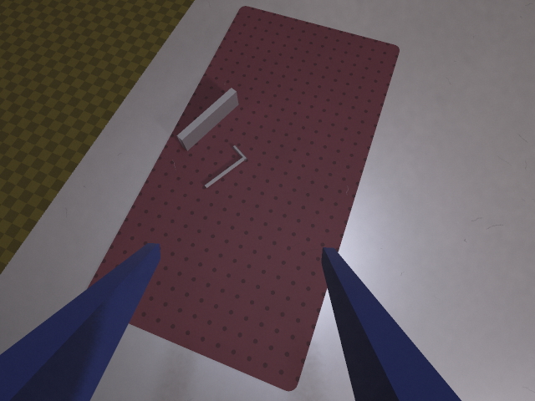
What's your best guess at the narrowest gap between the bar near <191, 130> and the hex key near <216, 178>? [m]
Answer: 0.04
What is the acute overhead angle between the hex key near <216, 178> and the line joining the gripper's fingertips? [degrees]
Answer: 41
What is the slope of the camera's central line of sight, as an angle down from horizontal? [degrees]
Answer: 70
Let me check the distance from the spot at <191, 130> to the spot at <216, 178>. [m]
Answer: 0.06
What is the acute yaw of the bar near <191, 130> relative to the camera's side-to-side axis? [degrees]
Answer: 48
